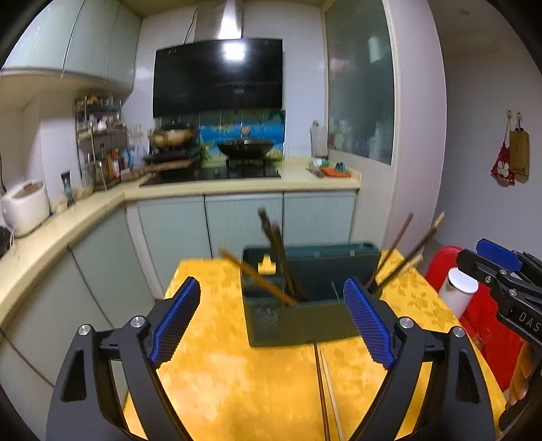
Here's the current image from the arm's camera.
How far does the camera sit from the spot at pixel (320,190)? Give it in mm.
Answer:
Approx. 976 mm.
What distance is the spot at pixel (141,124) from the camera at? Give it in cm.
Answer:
Approx. 117.7 cm.
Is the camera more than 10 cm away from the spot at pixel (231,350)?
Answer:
Yes.
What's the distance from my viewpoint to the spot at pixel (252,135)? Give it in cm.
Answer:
Approx. 134.3 cm.
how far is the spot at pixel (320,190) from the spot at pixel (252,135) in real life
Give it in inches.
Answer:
Approx. 27.2 in.
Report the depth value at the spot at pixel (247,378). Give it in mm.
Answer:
Approx. 260 mm.
